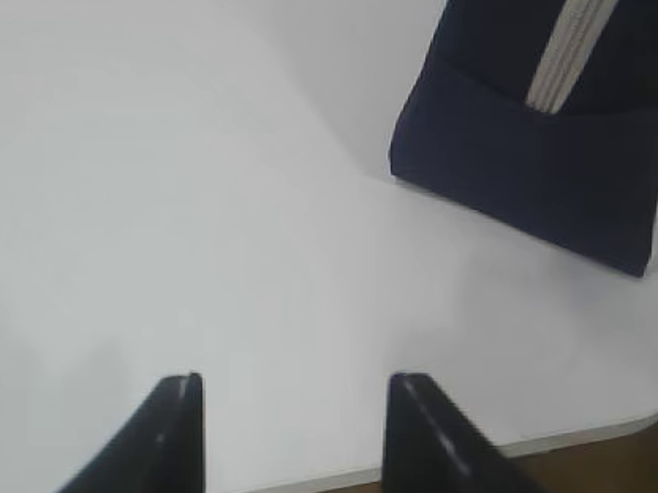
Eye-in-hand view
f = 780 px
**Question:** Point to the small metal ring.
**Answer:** I can't answer that: there isn't a small metal ring in the photo.

**Question:** Where in the image do you see the bag, and how far from the camera (in centimetres)?
**Answer:** [557, 62], 32.0 cm

**Question:** The spot at pixel [40, 294] from the spot at pixel [307, 348], distance in centimetres? Reply in plain English.
**Answer:** Straight-line distance, the spot at pixel [40, 294] to the spot at pixel [307, 348]: 13.9 cm.

